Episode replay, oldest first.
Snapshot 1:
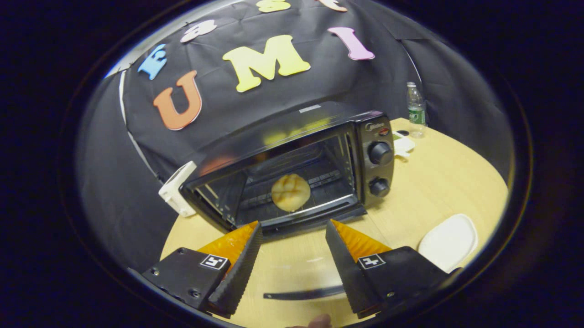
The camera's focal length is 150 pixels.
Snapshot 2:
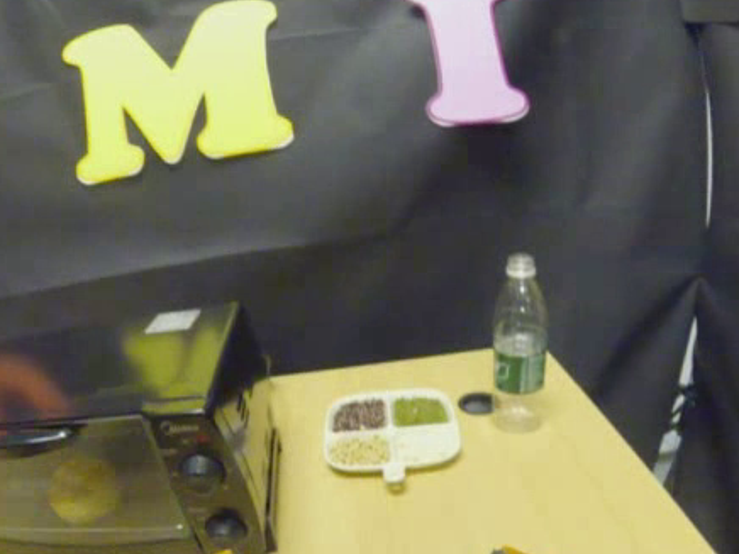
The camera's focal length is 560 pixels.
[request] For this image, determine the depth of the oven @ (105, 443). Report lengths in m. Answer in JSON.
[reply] {"value_m": 0.372}
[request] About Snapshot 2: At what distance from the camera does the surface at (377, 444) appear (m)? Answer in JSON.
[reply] {"value_m": 0.578}
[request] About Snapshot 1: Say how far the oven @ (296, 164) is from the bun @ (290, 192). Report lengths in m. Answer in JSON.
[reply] {"value_m": 0.167}
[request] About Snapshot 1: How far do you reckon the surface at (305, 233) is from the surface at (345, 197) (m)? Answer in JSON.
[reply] {"value_m": 0.114}
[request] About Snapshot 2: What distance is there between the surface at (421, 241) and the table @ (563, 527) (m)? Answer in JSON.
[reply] {"value_m": 0.568}
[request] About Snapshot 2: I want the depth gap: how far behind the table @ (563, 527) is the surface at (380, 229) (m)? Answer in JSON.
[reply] {"value_m": 0.442}
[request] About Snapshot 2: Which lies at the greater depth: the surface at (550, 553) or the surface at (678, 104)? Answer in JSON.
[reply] {"value": "surface at (678, 104)"}
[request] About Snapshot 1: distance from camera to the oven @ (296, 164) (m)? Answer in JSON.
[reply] {"value_m": 0.443}
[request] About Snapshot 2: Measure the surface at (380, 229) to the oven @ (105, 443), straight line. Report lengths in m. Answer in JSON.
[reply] {"value_m": 0.593}
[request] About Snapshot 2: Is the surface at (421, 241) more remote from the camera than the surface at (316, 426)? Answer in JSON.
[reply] {"value": true}
